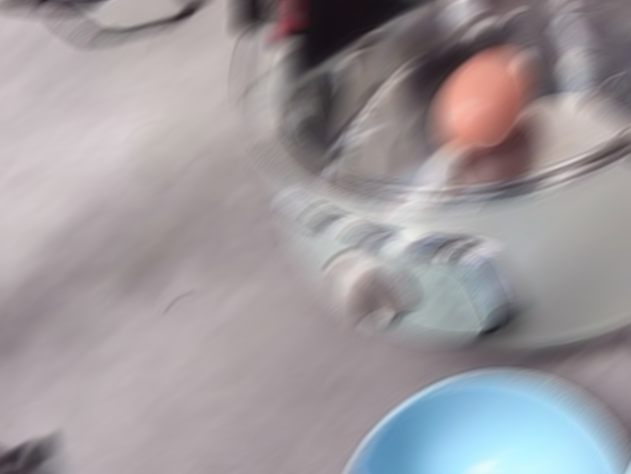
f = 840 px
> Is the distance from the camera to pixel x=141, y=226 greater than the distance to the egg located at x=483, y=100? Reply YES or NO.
YES
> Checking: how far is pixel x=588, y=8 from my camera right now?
471 millimeters
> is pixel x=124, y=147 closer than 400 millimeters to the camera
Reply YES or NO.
NO
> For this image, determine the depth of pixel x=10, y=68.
795 millimeters
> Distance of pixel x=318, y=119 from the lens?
444 millimeters
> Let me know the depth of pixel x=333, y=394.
457 millimeters
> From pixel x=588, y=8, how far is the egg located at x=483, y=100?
98 millimeters
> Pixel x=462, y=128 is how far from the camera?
432 millimeters
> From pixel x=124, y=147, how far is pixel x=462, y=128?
318 millimeters
